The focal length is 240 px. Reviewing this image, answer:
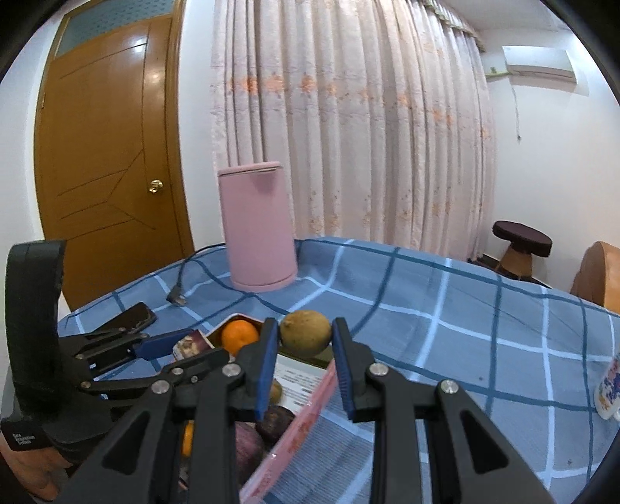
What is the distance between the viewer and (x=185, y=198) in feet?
3.21

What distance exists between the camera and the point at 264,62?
77.1 cm

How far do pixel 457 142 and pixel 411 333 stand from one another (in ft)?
6.13

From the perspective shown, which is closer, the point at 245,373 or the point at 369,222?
the point at 245,373

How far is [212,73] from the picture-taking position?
2.290ft

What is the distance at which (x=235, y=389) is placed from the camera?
0.229ft

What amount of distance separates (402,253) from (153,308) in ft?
1.57

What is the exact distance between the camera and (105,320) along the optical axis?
321mm

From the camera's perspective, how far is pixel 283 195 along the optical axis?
0.41 m

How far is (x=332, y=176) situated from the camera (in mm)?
1133

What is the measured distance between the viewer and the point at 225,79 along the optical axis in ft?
2.38

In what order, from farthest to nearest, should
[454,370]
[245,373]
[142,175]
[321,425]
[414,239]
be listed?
[414,239] > [142,175] > [454,370] > [321,425] > [245,373]

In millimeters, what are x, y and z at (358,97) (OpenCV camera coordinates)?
(295, -891, 1000)

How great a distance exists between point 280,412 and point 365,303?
24.5 centimetres

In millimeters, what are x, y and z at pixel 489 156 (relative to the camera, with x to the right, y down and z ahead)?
(1786, -1040, 1562)

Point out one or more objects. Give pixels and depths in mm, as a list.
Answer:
- cloth (446, 310): 320 mm
- brownish fruit (306, 328): 108 mm

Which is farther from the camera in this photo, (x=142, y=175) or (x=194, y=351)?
(x=142, y=175)

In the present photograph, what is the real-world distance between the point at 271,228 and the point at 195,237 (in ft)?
2.66
